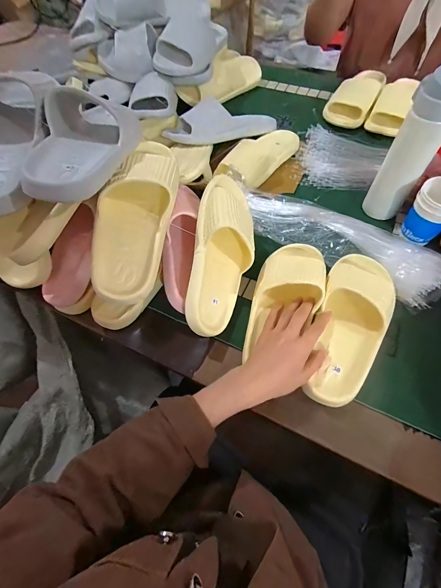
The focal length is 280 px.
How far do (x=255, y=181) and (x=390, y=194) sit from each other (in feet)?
0.821

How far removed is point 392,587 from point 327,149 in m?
0.846

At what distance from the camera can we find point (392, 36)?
764mm

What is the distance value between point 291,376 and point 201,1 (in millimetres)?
867

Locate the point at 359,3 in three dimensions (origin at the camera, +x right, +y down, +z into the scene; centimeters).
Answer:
(39.5, -82.5, 78.9)

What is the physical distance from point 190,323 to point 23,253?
0.226 meters

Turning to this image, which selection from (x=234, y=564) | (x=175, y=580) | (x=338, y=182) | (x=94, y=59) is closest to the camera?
(x=175, y=580)

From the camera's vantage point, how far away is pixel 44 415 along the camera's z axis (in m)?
0.531

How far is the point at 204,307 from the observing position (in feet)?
1.298

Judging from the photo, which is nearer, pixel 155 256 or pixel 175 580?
pixel 175 580

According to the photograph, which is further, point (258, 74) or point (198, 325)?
point (258, 74)

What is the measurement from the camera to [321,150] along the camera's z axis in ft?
2.065

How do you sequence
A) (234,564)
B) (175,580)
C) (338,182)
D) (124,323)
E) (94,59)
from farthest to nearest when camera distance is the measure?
(94,59), (338,182), (124,323), (234,564), (175,580)

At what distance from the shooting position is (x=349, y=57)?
91.4cm

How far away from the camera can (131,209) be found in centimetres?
39.2

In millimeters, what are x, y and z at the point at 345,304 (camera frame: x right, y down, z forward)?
(187, 16, 415)

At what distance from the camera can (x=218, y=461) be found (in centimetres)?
45.7

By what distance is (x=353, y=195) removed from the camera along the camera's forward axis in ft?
1.977

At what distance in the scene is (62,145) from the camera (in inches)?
13.67

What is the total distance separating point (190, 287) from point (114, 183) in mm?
170

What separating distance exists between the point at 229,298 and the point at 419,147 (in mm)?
363

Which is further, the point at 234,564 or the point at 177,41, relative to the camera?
the point at 177,41

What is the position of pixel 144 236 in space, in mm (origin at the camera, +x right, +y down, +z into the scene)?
(-108, -82, 397)
